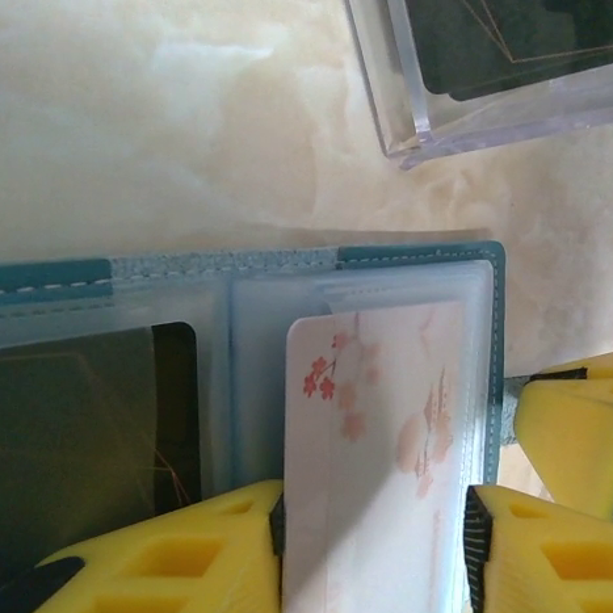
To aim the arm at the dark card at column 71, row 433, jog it 1.7 inches left and 1.0 inches up.
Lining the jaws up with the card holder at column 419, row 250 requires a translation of 0.3 inches right and 1.3 inches up.
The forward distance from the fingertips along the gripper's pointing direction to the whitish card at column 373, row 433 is 0.5 inches.
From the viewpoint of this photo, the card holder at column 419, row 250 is 4.8 inches away.
